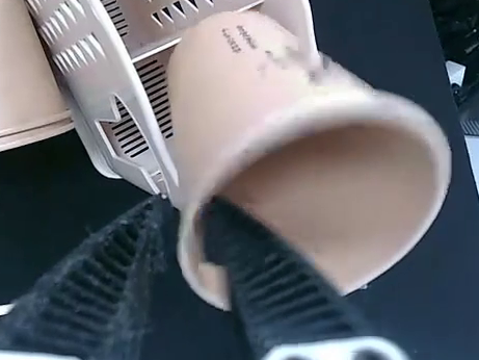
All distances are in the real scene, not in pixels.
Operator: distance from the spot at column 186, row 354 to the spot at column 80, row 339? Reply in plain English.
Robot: About 28.4 cm apart.
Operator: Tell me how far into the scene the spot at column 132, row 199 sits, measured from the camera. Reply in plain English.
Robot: Roughly 31.6 cm from the viewpoint.
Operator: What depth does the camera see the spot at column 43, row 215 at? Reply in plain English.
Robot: Roughly 28.8 cm.
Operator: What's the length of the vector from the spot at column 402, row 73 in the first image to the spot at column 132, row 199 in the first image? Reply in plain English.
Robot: It's about 27.3 cm.
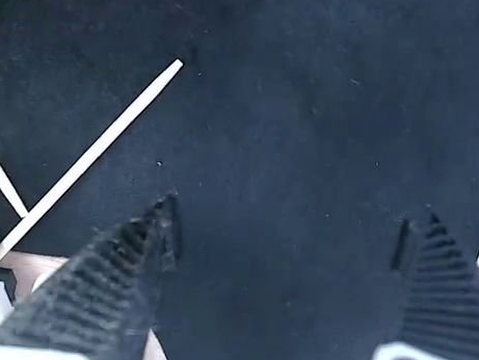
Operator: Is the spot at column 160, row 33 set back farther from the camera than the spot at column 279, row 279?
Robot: No.
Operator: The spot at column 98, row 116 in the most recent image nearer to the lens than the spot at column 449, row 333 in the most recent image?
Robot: No.
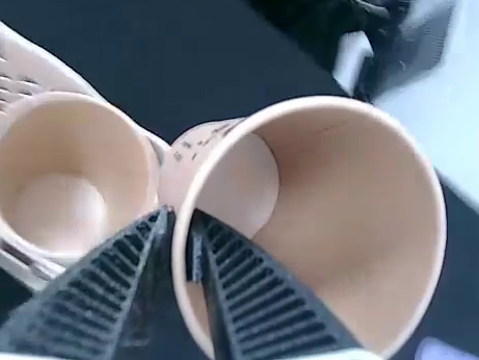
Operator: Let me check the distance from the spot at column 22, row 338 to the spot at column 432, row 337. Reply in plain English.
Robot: approx 47.6 cm
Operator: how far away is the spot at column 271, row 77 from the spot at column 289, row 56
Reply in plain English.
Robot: Somewhere around 3.5 cm.
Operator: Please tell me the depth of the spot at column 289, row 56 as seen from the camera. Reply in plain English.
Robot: About 48.1 cm.
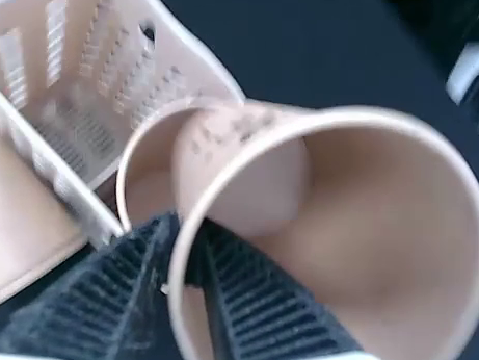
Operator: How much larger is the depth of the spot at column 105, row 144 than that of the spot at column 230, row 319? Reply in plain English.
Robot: 21.9 cm behind.
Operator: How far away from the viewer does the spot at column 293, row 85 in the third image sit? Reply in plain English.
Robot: About 47.6 cm.
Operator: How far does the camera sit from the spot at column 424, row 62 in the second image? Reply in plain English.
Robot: It's about 25.1 cm away.
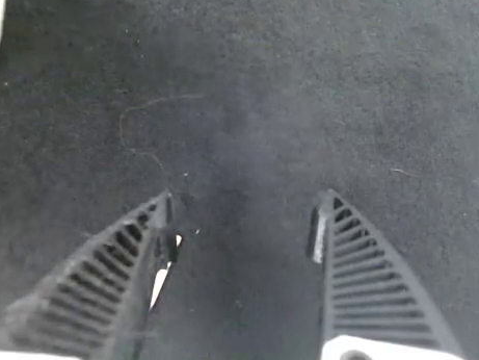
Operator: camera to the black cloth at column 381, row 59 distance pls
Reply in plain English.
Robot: I'd say 18.7 cm.
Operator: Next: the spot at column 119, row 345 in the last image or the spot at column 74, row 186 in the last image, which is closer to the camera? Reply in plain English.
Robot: Closer: the spot at column 119, row 345 in the last image
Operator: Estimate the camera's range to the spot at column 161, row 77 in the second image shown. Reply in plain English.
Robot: It's about 22.5 cm away.
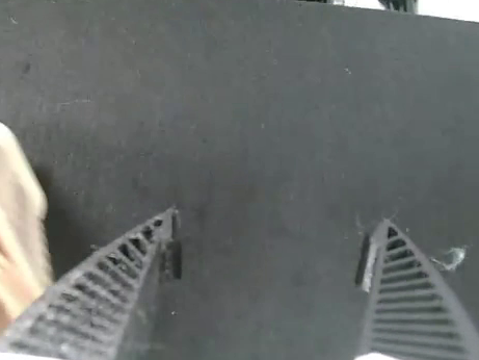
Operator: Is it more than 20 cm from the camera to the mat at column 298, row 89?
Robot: Yes.
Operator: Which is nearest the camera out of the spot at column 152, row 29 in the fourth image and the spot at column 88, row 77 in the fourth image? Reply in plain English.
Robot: Should be the spot at column 152, row 29 in the fourth image.
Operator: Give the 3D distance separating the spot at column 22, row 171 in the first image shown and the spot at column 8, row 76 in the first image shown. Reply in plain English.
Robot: That's roughly 8.6 cm.
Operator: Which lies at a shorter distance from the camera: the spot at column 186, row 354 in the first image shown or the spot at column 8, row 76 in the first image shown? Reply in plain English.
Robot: The closer one is the spot at column 8, row 76 in the first image shown.
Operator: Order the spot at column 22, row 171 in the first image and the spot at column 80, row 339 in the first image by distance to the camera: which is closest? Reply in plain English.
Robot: The spot at column 80, row 339 in the first image is nearer the lens.
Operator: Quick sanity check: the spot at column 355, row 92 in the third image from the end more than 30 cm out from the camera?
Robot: Yes.
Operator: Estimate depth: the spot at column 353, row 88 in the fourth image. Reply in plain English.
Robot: Roughly 41.3 cm.
